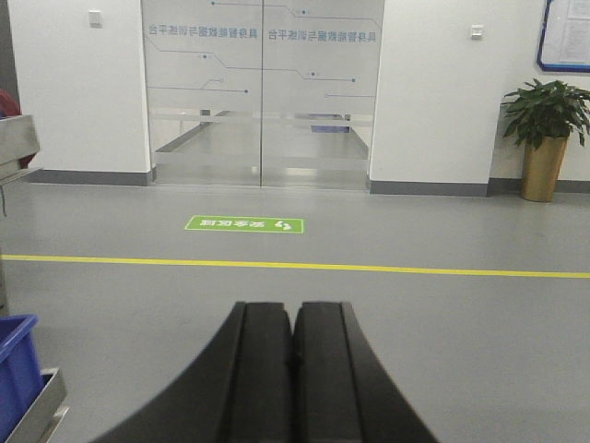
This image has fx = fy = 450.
**Question:** What is the range offset of the point at (453, 65) behind the metal rack at (41, 412)?
**Answer:** 2.58 m

**Question:** camera to the point at (553, 87) distance pls
**Answer:** 3.37 m

**Question:** Tell me the depth offset from the point at (498, 244) to the point at (307, 48).
**Answer:** 0.78 m

**Question:** What's the distance between the metal rack at (41, 412) and the point at (224, 34)?
**Answer:** 3.11 m

**Question:** What's the depth to the point at (224, 34)?
**Answer:** 3.49 m

**Question:** What's the z-distance of the point at (421, 113) from the camera?
**Answer:** 3.57 m

**Question:** How far away from the viewer does the point at (570, 60) sit?
**Answer:** 3.63 m

